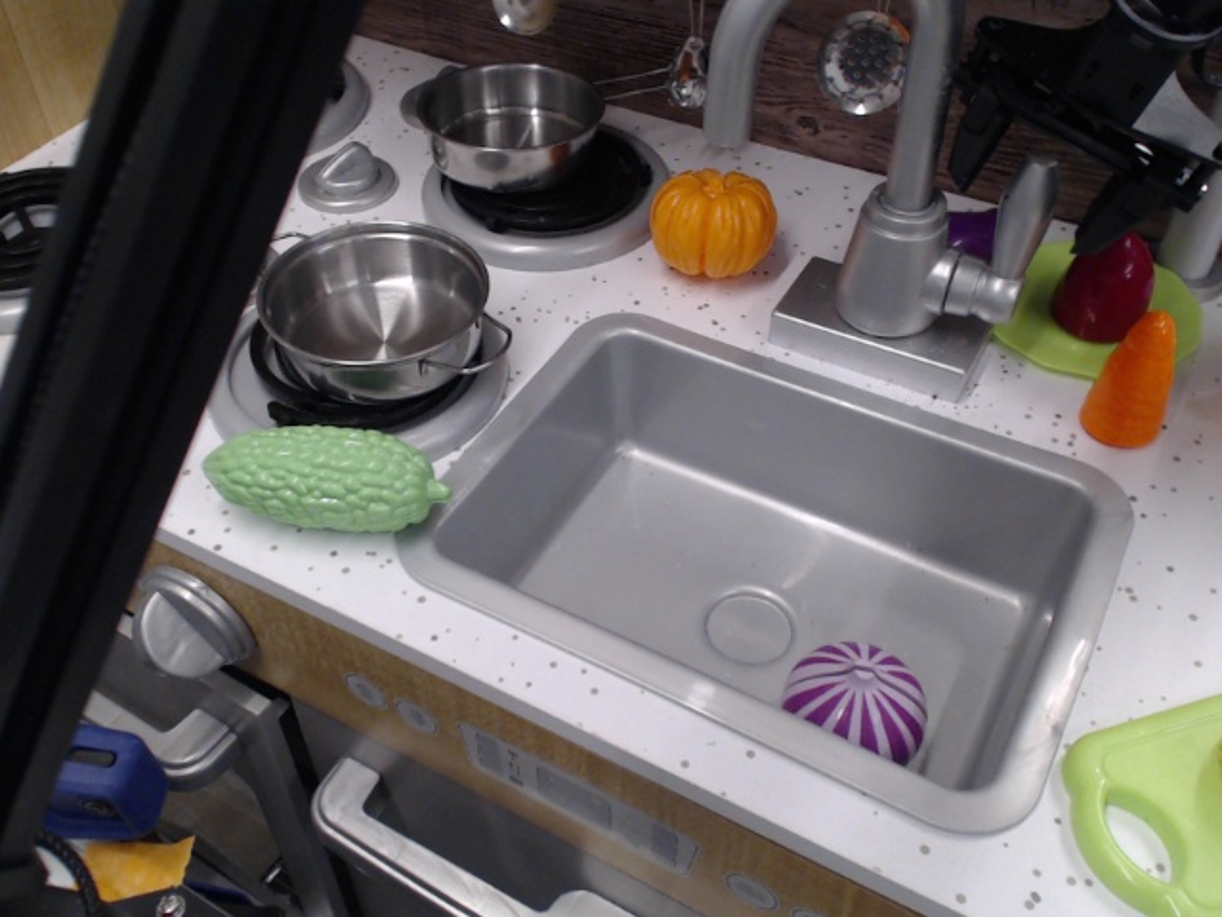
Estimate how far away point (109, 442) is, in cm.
16.4
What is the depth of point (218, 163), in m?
0.152
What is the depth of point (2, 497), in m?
0.167
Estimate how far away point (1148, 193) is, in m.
0.431
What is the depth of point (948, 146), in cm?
46.2
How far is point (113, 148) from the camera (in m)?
0.152
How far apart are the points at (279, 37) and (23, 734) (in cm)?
11.4
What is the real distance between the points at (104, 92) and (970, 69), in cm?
36.2
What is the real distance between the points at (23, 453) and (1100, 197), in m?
0.427
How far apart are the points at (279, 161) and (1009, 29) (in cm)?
35.2
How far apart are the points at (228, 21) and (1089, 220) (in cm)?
40.3
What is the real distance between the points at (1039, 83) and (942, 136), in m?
0.046
